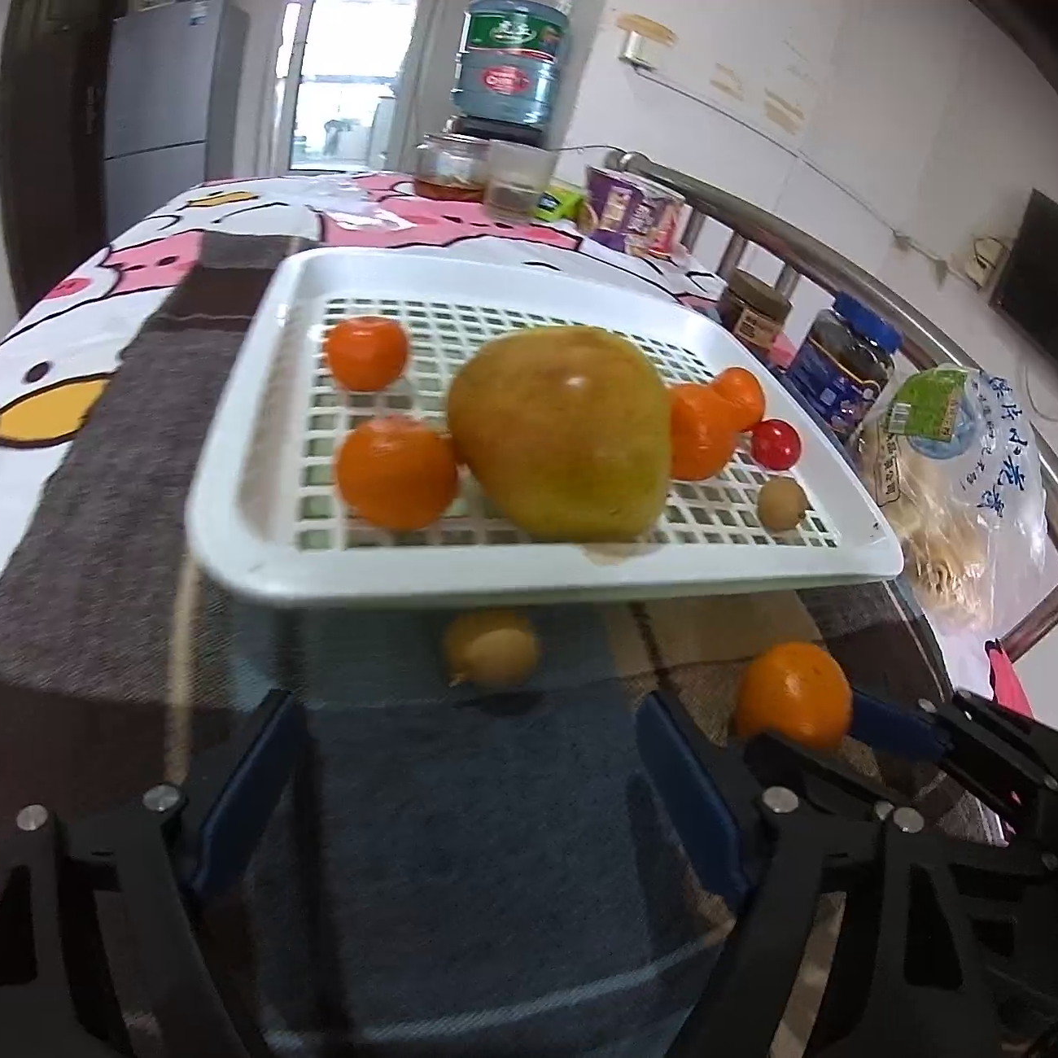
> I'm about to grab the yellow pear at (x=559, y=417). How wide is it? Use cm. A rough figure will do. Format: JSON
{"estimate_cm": 6}
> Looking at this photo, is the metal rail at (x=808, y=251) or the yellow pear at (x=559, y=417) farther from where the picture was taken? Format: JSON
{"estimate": "metal rail"}
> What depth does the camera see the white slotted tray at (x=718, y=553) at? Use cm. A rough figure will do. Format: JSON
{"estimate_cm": 15}
